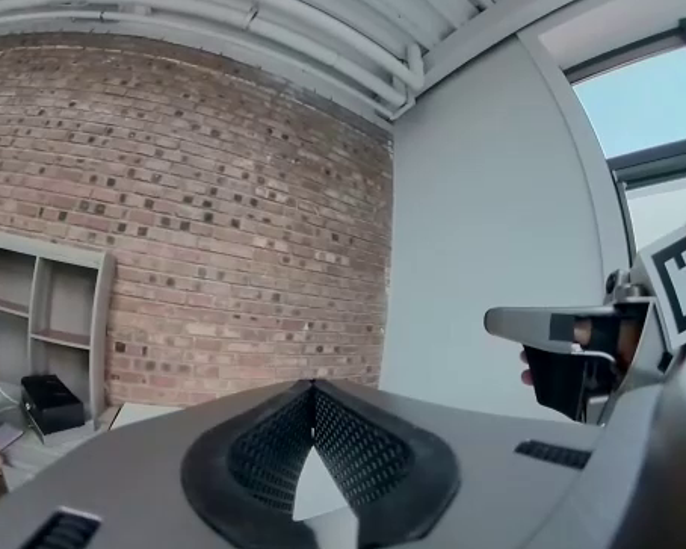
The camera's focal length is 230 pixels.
Is the red brick wall at (179, 238) less than 68 in away from where the picture was taken? (yes/no)
Write 'NOT_FOUND' for anything that's not in the picture. -> yes
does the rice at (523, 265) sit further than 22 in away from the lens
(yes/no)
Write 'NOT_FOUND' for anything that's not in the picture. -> NOT_FOUND
